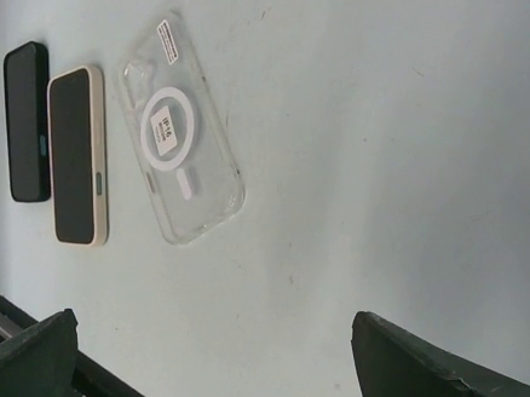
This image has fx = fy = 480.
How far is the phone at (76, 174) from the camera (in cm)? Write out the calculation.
True span ≈ 14.5 cm
Edges: (74, 71), (79, 244)
Span in pixels = √((79 - 74)² + (244 - 71)²) = 173 px
Depth = focal length × true span / span in pixels = 480 × 14.5 / 173 = 40.2 cm
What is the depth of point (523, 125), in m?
0.189
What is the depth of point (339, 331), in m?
0.257
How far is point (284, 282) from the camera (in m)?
0.280
